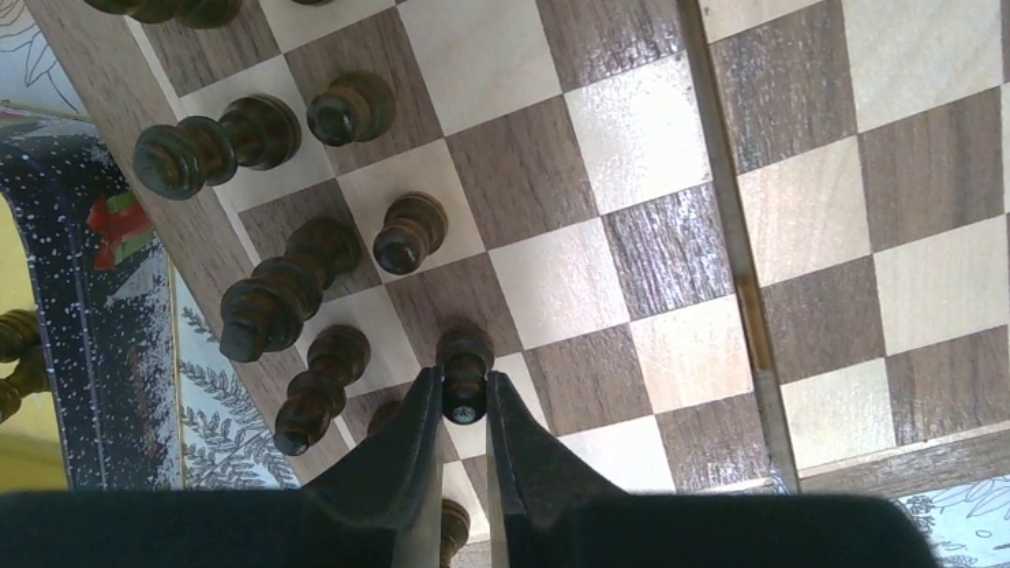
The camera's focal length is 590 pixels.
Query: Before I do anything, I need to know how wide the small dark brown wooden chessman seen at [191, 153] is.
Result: About 1.2 centimeters.
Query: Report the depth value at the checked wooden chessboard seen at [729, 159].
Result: About 13.8 centimeters.
